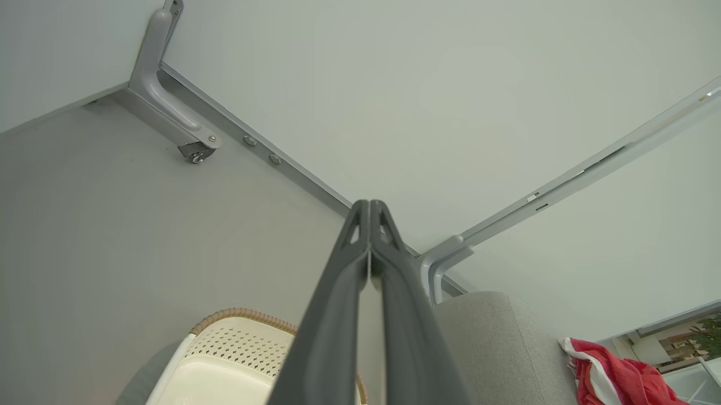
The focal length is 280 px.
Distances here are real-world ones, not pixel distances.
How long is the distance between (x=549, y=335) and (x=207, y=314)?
0.665m

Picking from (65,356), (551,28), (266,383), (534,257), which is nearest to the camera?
(65,356)

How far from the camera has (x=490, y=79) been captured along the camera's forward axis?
579 millimetres

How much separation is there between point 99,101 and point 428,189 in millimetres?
764

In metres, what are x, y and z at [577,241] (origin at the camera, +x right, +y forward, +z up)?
(0.659, 0.826, -0.142)

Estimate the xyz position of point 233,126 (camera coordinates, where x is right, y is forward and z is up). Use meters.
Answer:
(-0.327, 0.711, 0.178)

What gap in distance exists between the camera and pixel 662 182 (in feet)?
2.207

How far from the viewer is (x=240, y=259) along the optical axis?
21.84 inches

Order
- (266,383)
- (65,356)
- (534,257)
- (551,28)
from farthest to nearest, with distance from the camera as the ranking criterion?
1. (534,257)
2. (551,28)
3. (266,383)
4. (65,356)

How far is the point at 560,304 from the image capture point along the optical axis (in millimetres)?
1015

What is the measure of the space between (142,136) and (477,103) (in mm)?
713

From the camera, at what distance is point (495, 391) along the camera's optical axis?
47.5cm

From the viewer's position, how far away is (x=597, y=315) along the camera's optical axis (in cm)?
103.8

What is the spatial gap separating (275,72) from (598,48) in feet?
2.154

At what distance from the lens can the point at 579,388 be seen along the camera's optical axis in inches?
18.80

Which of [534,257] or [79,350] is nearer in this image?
[79,350]

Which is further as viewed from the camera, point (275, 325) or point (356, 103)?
point (356, 103)

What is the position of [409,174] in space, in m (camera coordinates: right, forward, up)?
(0.131, 0.737, 0.054)

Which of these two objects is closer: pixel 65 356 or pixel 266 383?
pixel 65 356

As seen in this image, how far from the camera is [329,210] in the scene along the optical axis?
0.845m

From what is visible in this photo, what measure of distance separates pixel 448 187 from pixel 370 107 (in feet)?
1.002

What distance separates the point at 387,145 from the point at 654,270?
99.1 centimetres

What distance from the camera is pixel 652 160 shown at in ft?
2.113
